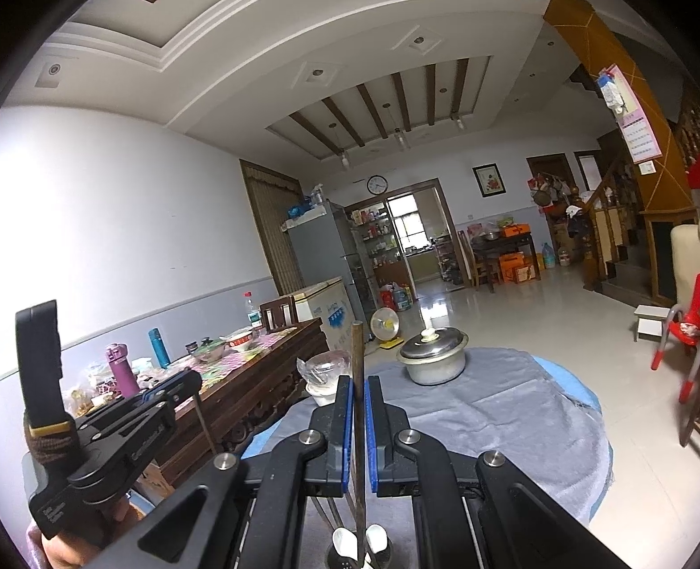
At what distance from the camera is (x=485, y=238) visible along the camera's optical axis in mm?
3966

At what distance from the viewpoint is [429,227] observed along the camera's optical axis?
4.925m

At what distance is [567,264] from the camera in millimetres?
3612

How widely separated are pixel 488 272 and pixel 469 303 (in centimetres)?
95.7

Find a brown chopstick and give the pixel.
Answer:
(357, 353)

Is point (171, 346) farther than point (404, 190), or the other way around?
point (404, 190)

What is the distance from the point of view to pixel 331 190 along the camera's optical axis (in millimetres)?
5056

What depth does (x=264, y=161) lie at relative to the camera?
3326mm

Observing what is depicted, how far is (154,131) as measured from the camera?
159.0 centimetres

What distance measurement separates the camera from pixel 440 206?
4.699 meters

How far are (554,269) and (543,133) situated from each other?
8.792ft

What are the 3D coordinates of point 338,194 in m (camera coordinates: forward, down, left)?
(5.058, -1.728, 0.216)

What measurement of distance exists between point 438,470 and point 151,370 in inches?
59.44

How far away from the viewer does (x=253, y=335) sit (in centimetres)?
110.4

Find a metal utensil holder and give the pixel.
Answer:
(339, 564)

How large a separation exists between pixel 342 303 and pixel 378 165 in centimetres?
312.4

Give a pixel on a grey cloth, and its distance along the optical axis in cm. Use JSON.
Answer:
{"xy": [505, 411], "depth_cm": 48.1}

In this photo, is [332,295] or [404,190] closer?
[332,295]

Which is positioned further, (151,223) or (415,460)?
(151,223)

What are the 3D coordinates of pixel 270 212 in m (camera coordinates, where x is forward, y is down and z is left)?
(3.238, -0.911, 0.988)
